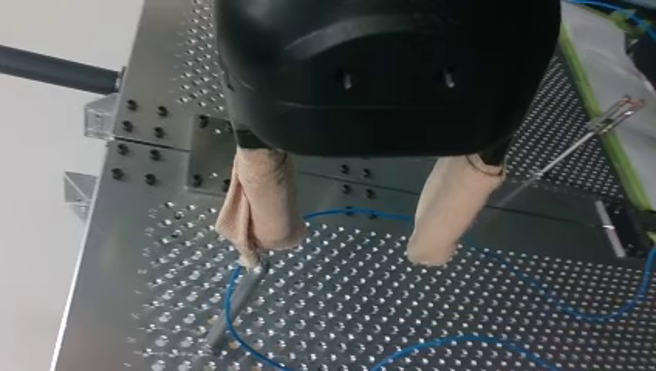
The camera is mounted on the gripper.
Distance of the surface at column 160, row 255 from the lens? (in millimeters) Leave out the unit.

424

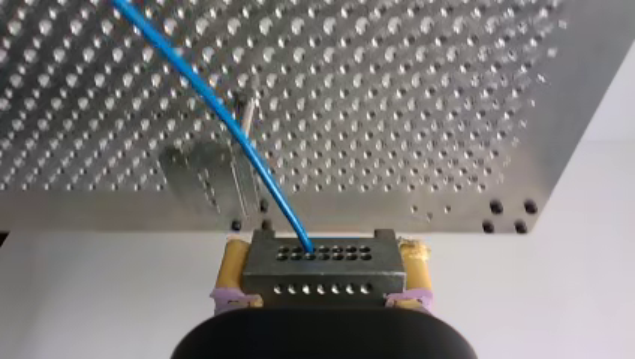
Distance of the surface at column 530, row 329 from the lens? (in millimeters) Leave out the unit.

525

